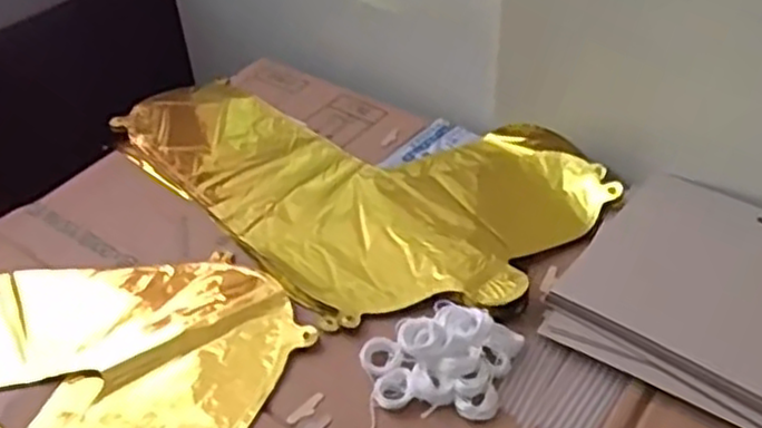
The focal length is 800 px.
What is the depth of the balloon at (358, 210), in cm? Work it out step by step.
Edge pixels: (110, 123), (622, 197)
Real size: about 43.2 cm
Apparent size = sqrt((622 - 110)^2 + (197 - 123)^2) = 517 px
Depth = focal length * real size / apparent size = 800 * 43.2 / 517 = 66.8 cm
